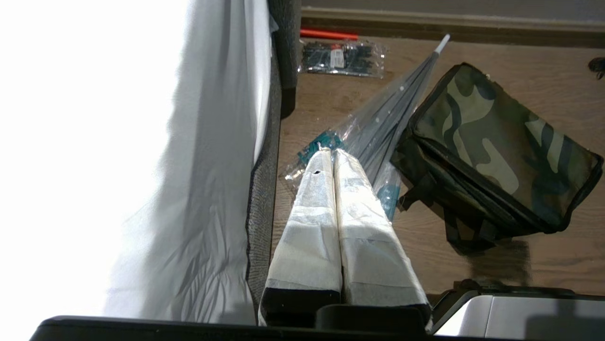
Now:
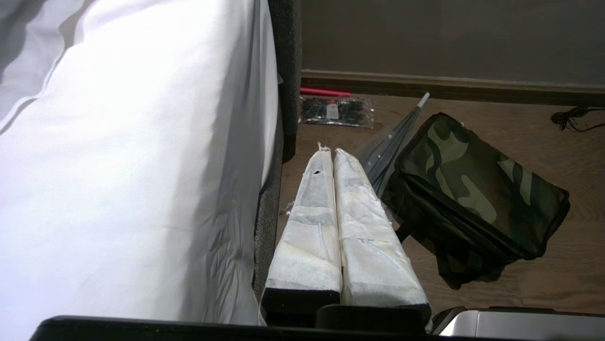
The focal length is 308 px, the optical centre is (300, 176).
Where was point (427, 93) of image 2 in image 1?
[447, 35]
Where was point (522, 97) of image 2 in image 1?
[558, 39]
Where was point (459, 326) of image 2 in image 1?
[470, 313]
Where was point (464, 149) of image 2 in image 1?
[489, 107]
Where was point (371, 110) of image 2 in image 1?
[381, 56]
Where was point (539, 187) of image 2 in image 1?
[569, 152]
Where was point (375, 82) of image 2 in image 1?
[387, 22]
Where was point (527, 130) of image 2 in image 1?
[558, 79]
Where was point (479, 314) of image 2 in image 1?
[493, 300]
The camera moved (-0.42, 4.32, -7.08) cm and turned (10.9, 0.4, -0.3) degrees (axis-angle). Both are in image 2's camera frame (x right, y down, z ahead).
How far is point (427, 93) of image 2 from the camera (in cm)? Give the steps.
Same point in image 1: (447, 35)
Lens distortion: small
With the camera's turn undone = (447, 35) rotated by (-10.9, -0.4, 0.3) degrees = (436, 102)
Disparity in x = 436 - 427 = 9 px, too small to triangulate
Estimated depth ≈ 92.4 cm
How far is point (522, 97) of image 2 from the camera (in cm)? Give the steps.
Same point in image 1: (558, 39)
Lens distortion: small
With the camera's turn undone = (558, 39) rotated by (-10.9, -0.4, 0.3) degrees = (539, 106)
Disparity in x = 539 - 522 = 17 px
Pixels from centre = 539 - 300 = 239 px
Depth = (focal length * move right - pixels from centre * move ahead) / disparity = (308 * (-0.42) - 239 * (-7.08)) / 17 = (-129.36 - (-1692.12)) / 17 = 1562.76 / 17 = 91.9 cm
